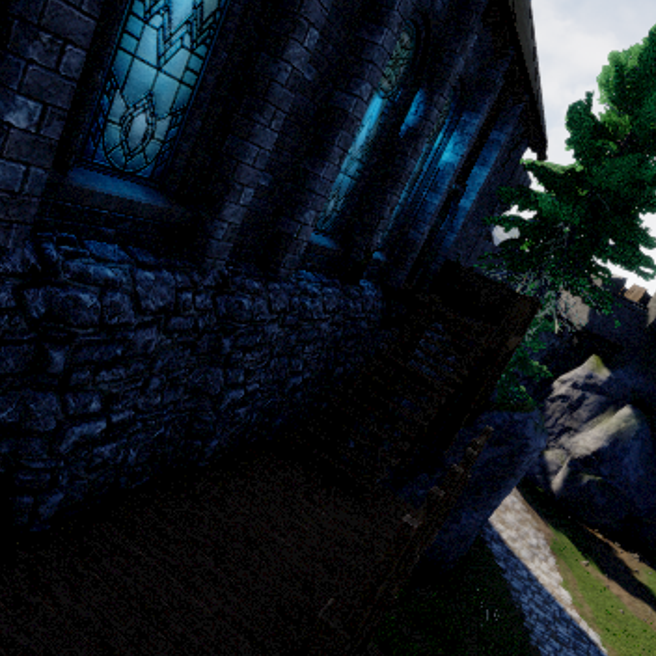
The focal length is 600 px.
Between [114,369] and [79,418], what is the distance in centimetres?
62

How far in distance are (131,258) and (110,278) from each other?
0.63m

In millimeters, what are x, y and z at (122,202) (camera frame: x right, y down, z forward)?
(-2116, -1282, 6032)

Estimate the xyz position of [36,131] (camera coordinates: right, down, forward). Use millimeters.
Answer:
(-2267, -1520, 4557)

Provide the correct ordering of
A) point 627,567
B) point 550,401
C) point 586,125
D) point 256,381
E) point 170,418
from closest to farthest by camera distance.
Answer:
point 170,418 < point 256,381 < point 586,125 < point 627,567 < point 550,401

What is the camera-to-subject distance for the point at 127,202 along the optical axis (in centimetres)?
610

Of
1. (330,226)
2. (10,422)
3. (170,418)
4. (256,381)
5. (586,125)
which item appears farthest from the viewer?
(586,125)

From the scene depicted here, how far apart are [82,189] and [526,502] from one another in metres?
26.6

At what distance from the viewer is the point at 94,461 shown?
659 cm

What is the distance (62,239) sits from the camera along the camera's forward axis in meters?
5.75

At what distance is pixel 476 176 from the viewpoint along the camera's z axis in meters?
16.8

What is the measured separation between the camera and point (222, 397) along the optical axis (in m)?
8.69

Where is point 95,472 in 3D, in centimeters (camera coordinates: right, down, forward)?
(-269, 167, 672)

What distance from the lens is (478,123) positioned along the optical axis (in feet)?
45.4

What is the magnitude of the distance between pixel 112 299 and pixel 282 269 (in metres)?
3.56

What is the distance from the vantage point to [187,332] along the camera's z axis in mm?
7511

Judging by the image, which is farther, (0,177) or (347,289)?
(347,289)

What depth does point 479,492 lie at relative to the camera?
18.1 metres

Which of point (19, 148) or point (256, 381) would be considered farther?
point (256, 381)

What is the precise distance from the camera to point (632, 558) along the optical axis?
28244 mm

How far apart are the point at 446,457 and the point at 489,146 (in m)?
8.76

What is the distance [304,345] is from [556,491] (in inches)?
997

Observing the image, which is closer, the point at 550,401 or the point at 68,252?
the point at 68,252
